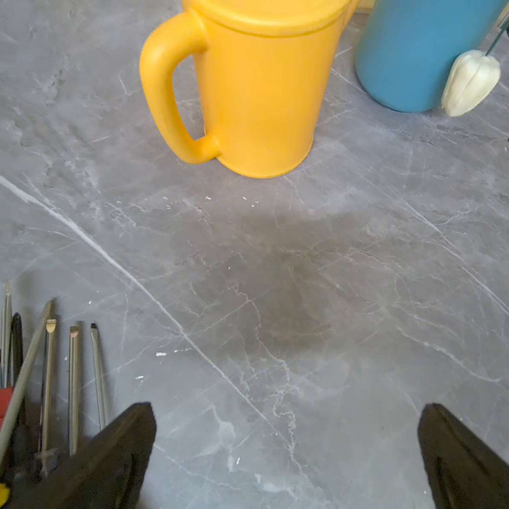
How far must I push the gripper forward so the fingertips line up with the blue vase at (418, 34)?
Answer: 20.7 cm
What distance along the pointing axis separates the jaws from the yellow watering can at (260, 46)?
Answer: 10.9 cm
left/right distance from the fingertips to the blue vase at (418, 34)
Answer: right: 10.7 cm
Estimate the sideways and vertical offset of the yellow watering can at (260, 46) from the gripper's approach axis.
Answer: left: 1.0 cm; up: 11.1 cm
